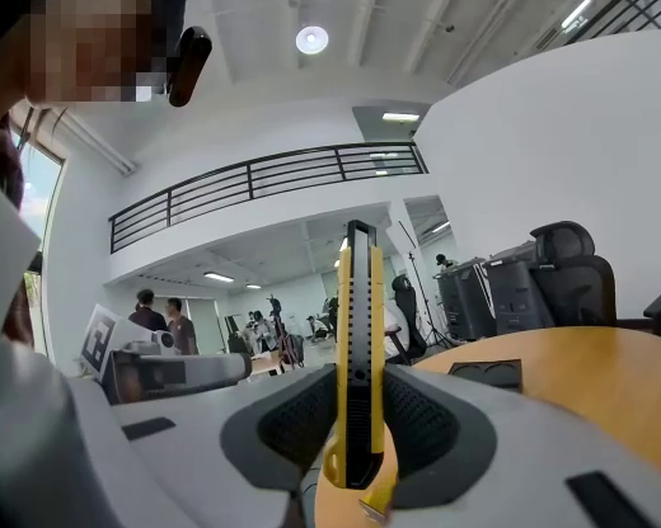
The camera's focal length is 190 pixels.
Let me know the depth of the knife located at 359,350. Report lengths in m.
0.1 m
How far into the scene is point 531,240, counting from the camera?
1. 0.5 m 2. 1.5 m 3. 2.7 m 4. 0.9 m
2.
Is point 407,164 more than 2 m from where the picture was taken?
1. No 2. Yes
2.
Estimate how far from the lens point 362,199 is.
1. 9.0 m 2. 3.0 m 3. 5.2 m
2.
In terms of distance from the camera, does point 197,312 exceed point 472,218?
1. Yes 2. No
1.
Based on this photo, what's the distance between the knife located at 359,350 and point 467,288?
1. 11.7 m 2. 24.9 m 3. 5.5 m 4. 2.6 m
4.
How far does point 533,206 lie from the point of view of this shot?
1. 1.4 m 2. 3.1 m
1.
